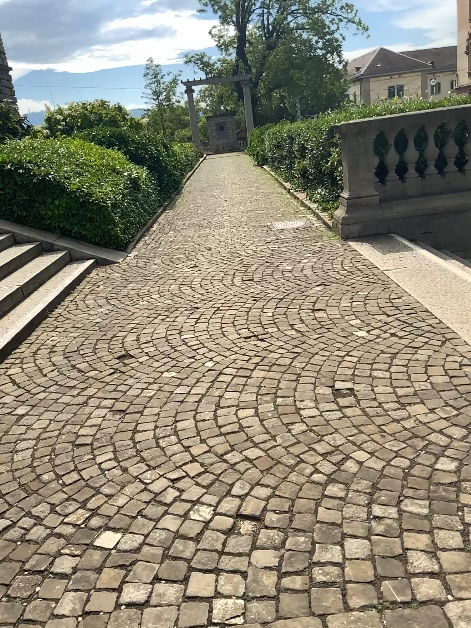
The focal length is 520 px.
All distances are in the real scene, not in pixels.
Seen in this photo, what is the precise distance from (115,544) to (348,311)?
8.97 ft

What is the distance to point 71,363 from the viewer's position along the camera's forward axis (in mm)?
3918

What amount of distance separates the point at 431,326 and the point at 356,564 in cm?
229

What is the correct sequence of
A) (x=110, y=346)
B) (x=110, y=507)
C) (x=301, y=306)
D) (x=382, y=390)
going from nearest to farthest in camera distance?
(x=110, y=507), (x=382, y=390), (x=110, y=346), (x=301, y=306)

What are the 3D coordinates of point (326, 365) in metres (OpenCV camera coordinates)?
(0.59, 0.37, 3.33)

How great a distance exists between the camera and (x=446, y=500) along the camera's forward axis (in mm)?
2029

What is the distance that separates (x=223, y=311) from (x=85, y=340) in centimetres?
119

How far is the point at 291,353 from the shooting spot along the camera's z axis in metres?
3.56

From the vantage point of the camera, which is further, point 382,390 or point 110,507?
point 382,390

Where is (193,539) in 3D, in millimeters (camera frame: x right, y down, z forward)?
(-155, 888, 1994)

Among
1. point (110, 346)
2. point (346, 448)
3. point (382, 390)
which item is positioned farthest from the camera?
point (110, 346)

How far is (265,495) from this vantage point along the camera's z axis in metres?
2.18

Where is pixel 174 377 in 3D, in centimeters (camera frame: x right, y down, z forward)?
(-39, 46, 342)

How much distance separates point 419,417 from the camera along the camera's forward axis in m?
2.62

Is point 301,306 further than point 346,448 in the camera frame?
Yes

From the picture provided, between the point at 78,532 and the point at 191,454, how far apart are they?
2.08ft

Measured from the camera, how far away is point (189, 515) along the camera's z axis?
2.13 metres

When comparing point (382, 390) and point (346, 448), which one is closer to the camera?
point (346, 448)

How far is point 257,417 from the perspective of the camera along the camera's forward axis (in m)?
2.81

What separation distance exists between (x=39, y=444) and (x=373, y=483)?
1772 millimetres

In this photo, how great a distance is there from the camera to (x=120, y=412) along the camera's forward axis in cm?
306

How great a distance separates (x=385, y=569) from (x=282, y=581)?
35cm

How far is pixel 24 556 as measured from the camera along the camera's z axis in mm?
2041
